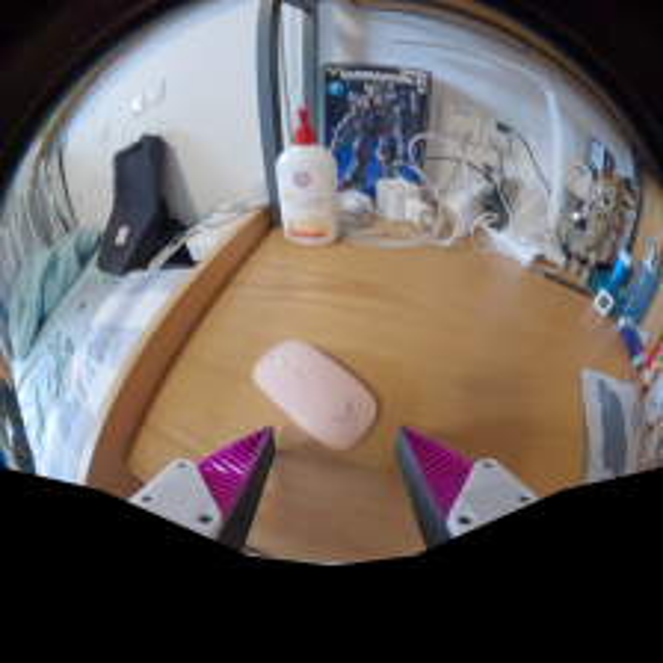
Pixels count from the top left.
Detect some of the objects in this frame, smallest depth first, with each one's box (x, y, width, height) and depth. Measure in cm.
- pink computer mouse: [252, 340, 124, 110]; 21.1 cm
- white lotion bottle: [275, 107, 62, 139]; 28.1 cm
- white power adapter: [441, 181, 47, 56]; 35.0 cm
- white power strip: [479, 225, 63, 41]; 35.5 cm
- white power adapter: [405, 198, 27, 33]; 38.6 cm
- white power adapter: [376, 178, 44, 44]; 38.9 cm

